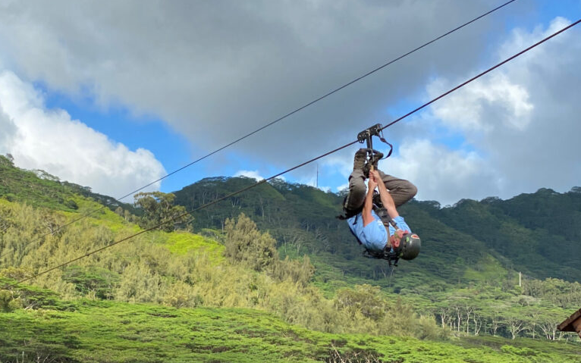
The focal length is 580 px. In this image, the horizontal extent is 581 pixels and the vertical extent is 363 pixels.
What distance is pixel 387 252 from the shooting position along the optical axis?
4190mm

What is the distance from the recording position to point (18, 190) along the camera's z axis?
6073 cm

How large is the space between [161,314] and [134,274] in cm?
737

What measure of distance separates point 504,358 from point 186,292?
2192 centimetres

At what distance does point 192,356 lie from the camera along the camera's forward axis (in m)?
29.5

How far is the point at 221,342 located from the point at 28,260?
1619cm

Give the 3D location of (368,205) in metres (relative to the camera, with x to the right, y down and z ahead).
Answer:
(0.56, 0.18, 4.25)

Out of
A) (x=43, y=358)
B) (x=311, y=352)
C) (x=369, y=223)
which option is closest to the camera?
(x=369, y=223)

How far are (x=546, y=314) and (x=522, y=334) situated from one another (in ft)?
11.0

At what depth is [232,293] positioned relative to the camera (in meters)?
44.7

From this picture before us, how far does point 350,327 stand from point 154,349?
1699cm

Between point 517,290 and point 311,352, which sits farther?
point 517,290

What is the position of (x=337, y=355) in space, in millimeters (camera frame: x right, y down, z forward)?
(2698, 10173, 34358)

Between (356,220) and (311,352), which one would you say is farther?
(311,352)

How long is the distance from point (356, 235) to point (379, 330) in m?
41.4

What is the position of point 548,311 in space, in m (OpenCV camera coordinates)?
(28.17, 14.20, 65.97)

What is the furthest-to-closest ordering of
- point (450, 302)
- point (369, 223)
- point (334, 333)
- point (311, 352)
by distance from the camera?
point (450, 302), point (334, 333), point (311, 352), point (369, 223)

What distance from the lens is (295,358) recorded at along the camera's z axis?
3257 cm

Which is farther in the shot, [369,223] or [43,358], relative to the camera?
[43,358]

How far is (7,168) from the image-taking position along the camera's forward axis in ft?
215

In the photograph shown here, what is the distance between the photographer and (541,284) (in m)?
79.6

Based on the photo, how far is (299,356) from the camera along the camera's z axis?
3312 cm

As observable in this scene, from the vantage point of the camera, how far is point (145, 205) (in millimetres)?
59410
